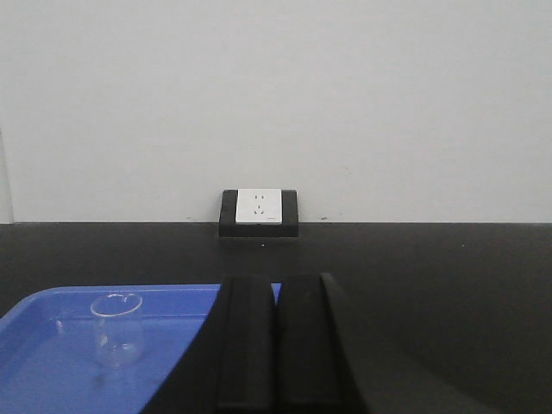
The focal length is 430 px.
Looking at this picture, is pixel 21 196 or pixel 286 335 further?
pixel 21 196

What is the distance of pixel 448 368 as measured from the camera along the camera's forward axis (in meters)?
0.434

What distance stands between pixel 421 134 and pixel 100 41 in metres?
0.636

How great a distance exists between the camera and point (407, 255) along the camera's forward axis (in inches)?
27.81

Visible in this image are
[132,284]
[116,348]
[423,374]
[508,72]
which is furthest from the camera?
[508,72]

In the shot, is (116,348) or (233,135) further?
(233,135)

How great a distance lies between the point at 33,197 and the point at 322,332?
934 millimetres

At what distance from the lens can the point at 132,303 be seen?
45.0 centimetres

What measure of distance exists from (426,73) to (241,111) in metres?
0.358

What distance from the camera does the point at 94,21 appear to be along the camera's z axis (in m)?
0.803

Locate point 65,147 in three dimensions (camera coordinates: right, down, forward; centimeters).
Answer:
(-41.5, -8.6, 85.5)

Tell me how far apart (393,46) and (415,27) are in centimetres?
4.9

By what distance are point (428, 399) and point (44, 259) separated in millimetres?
748

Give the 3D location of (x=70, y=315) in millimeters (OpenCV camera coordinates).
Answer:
(-247, 149, 519)

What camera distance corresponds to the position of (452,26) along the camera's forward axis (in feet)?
2.622

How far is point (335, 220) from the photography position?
0.885 meters

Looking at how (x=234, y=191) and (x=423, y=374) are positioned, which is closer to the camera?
(x=423, y=374)

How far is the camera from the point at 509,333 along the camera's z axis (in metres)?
0.495

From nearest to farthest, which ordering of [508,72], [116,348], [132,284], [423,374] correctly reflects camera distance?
[423,374]
[116,348]
[132,284]
[508,72]

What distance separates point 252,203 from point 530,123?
1.839 feet

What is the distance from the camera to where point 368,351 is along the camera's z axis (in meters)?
0.079

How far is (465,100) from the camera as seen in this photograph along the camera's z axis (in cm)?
83.1

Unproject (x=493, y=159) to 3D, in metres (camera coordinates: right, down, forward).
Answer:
(0.430, -0.064, 0.858)
